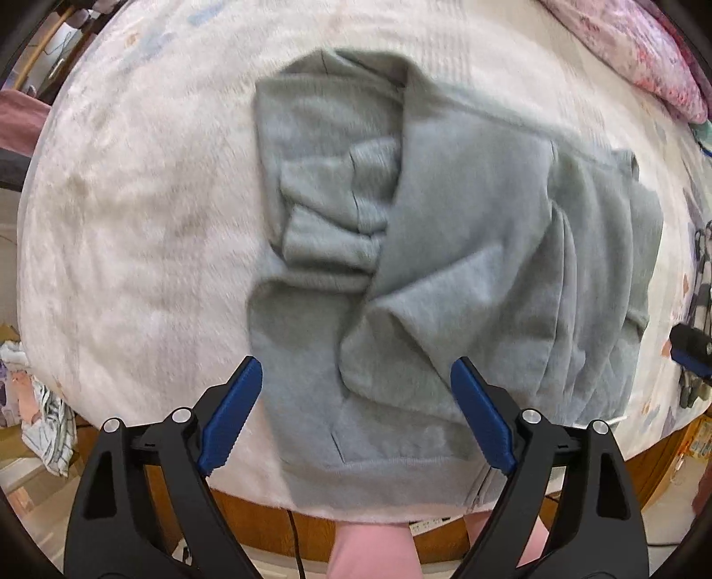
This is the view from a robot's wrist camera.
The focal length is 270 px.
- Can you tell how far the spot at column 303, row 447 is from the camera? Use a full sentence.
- From the viewpoint of this photo, the spot at column 303, row 447 is 242 millimeters away.
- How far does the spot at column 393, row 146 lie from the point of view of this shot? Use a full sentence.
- Measured from the camera, the spot at column 393, row 146 is 218 millimeters away.
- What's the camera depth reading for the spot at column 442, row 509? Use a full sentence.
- The image puts the spot at column 442, row 509 at a depth of 249 millimeters.
